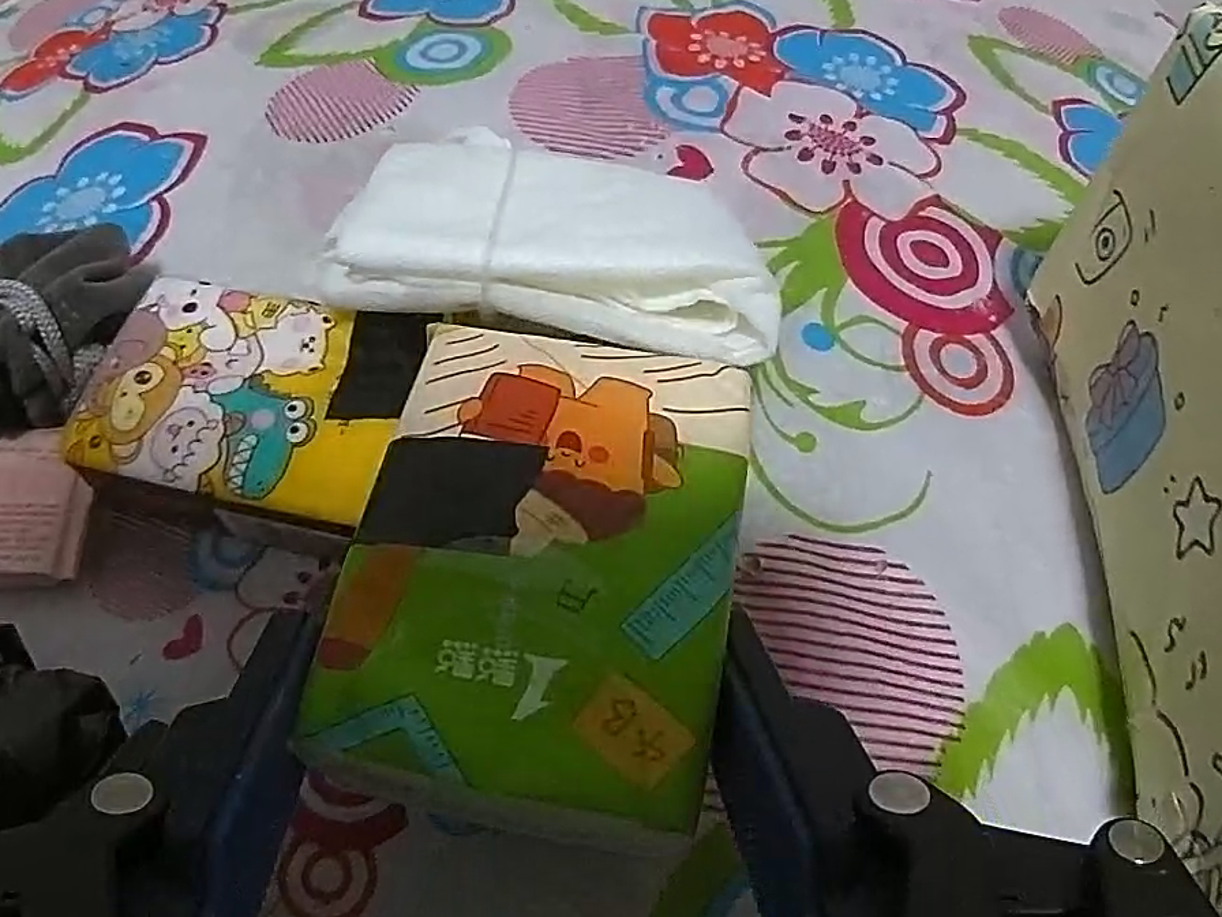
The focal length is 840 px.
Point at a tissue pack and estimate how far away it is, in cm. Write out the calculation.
Location: (527, 618)
Edges: (345, 555), (728, 613)
Size in pixels = √((728 - 345)² + (613 - 555)²) = 387 px
True size ≈ 5.1 cm
Distance = focal length · true size / size in pixels = 840 · 5.1 / 387 = 11.1 cm
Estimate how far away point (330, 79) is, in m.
0.278
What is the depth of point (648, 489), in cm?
11.4
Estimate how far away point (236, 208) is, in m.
0.236
